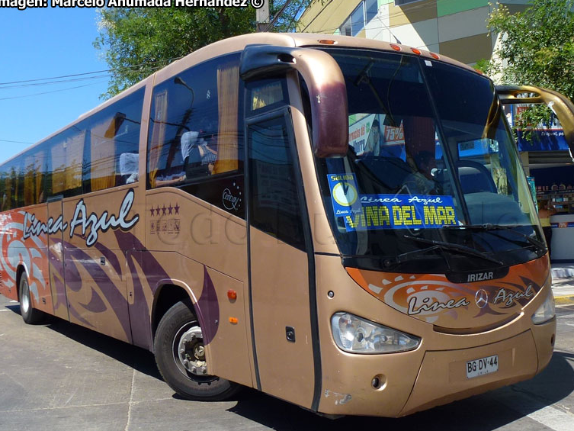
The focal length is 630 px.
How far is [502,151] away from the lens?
5.42 m

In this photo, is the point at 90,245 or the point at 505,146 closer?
the point at 505,146

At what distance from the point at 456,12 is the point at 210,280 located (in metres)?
17.2

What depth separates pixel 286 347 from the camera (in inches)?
179

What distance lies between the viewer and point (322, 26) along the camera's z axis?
26.6 m

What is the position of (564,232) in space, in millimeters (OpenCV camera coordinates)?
(7997, 484, 18038)

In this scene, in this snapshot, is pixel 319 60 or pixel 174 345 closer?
pixel 319 60

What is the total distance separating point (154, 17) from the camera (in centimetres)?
2064

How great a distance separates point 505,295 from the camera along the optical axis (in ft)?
15.5

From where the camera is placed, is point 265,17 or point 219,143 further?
point 265,17

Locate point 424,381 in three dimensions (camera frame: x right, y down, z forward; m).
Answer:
(0.95, 1.14, 4.29)

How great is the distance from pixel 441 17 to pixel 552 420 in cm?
1735

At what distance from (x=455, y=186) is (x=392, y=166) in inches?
21.5

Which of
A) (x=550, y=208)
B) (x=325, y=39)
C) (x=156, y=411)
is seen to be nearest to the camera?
(x=325, y=39)

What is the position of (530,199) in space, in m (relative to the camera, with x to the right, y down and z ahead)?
(2.10, -0.14, 5.39)

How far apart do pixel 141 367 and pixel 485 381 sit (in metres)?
4.72

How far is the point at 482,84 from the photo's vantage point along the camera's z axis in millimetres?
5536

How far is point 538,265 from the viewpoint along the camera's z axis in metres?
5.05

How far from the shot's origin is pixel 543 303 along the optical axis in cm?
507

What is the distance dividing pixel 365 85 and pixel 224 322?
2237mm

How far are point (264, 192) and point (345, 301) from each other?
1.17 m

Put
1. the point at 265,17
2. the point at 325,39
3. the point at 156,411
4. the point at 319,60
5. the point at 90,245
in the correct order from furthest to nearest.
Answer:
the point at 265,17, the point at 90,245, the point at 156,411, the point at 325,39, the point at 319,60

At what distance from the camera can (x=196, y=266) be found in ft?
18.5
